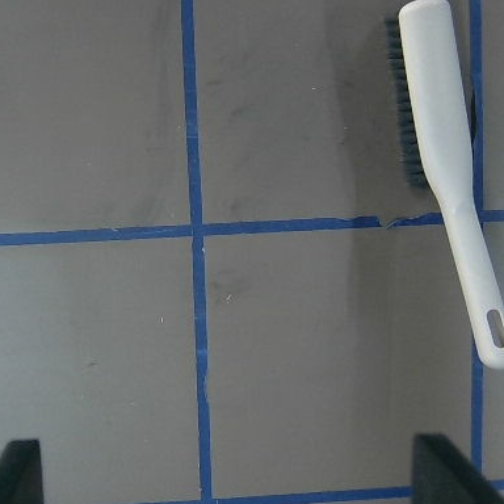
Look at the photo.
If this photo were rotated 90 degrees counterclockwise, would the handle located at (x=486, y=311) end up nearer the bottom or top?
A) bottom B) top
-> B)
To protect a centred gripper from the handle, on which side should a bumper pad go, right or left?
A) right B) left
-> A)
